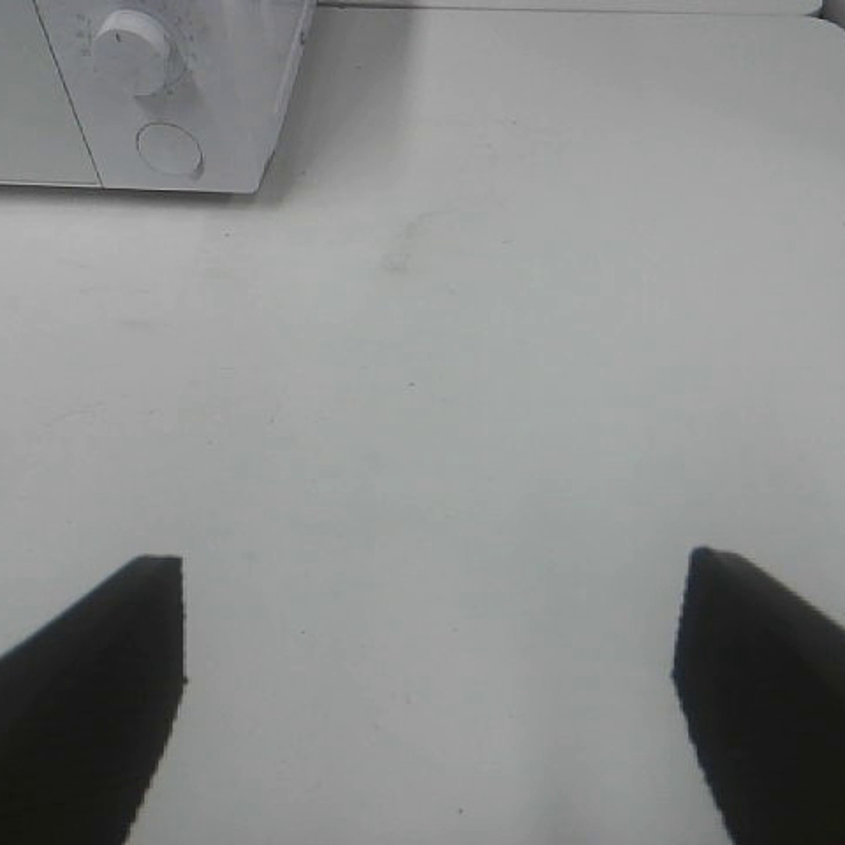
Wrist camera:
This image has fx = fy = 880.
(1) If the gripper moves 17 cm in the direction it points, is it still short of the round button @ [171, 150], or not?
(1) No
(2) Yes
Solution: 2
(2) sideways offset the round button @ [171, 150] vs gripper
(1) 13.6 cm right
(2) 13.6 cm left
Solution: 2
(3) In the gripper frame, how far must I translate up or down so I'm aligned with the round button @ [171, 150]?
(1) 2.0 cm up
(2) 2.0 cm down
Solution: 1
